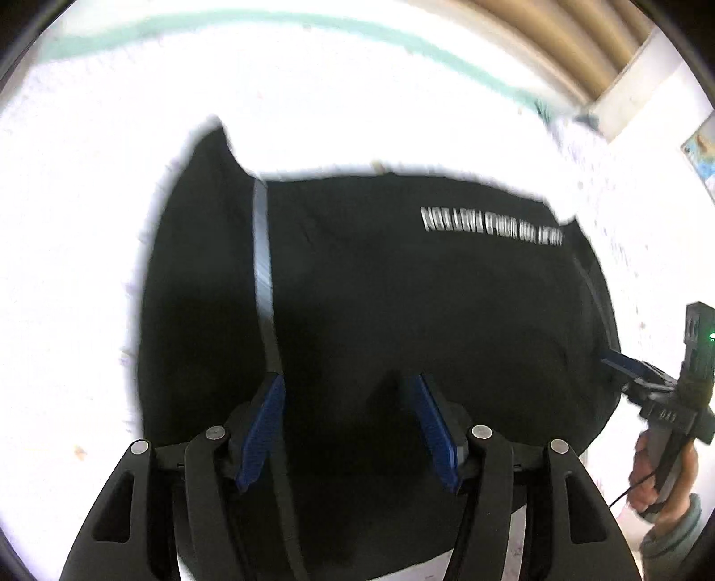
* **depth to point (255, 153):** 26.3 centimeters
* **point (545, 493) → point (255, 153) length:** 34.8 centimeters
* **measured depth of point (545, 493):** 4.9 centimeters
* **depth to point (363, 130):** 31.7 centimeters
